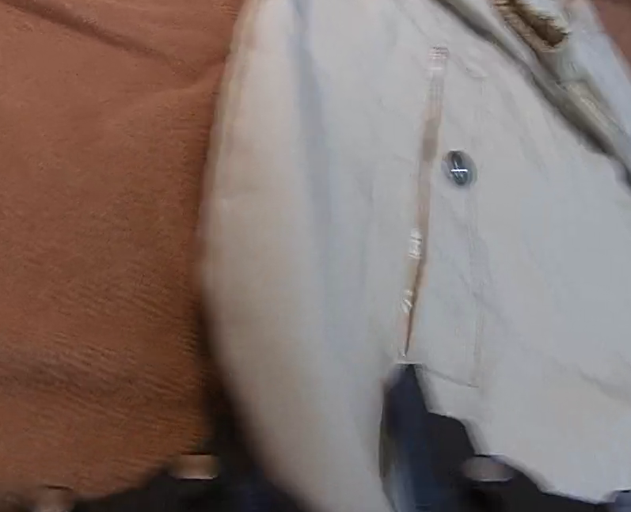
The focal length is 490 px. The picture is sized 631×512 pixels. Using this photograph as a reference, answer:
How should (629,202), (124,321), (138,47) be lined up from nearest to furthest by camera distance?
1. (124,321)
2. (138,47)
3. (629,202)

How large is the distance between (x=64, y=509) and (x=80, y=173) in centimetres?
7.0

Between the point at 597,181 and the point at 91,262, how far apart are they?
0.977 ft

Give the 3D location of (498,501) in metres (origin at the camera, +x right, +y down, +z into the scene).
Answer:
(0.030, 0.041, 0.069)

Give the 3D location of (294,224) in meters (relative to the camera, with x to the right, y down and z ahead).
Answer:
(-0.005, -0.007, 0.107)

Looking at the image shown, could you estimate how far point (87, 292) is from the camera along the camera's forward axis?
0.091 metres

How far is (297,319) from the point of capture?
9.7 cm

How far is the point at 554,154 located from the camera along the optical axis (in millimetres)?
246

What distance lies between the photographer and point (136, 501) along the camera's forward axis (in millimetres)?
69

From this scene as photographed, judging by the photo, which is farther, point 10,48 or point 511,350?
point 511,350

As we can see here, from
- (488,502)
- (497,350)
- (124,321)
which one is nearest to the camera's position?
(488,502)

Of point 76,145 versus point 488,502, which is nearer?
point 488,502

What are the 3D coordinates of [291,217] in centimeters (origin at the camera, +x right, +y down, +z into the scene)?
(-0.5, -0.9, 10.7)

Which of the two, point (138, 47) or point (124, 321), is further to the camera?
point (138, 47)

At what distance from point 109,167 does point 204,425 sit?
0.061 metres

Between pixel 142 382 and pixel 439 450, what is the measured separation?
60 mm

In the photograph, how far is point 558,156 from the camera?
25.1 centimetres

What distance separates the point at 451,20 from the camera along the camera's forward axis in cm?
25.4

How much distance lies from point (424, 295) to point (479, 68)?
15.9 centimetres

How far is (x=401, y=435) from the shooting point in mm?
94

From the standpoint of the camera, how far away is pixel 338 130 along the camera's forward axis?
0.145 metres

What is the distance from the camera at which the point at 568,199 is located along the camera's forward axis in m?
0.231

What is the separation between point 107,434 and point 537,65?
34.3 centimetres
